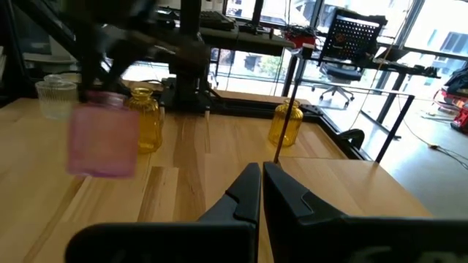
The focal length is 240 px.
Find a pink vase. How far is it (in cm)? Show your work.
Location: (103, 131)
Edges: (100, 176), (106, 92)
Size in pixels = √((106 - 100)² + (176 - 92)²) = 84 px
True size ≈ 8.1 cm
Distance = focal length · true size / size in pixels = 240 · 8.1 / 84 = 23.1 cm
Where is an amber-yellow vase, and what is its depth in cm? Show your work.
Location: (142, 103)
Edges: (137, 87), (154, 150)
Size in pixels = √((154 - 137)² + (150 - 87)²) = 65 px
True size ≈ 11.3 cm
Distance = focal length · true size / size in pixels = 240 · 11.3 / 65 = 41.7 cm
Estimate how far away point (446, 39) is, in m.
3.322
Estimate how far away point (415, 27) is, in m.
3.220
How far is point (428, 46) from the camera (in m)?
3.342
